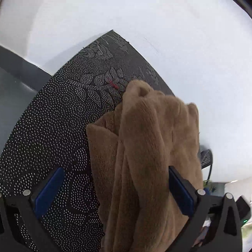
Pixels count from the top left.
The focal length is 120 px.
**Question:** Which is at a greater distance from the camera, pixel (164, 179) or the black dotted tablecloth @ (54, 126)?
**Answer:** the black dotted tablecloth @ (54, 126)

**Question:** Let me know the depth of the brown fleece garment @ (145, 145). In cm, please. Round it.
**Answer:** approximately 10 cm

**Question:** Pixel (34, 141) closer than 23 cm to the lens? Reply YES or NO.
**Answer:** YES

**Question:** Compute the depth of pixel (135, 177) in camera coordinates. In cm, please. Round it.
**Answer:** approximately 10 cm

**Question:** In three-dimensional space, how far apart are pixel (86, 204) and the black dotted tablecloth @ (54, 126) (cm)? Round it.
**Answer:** approximately 10 cm

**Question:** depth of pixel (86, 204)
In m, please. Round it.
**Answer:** approximately 0.11 m

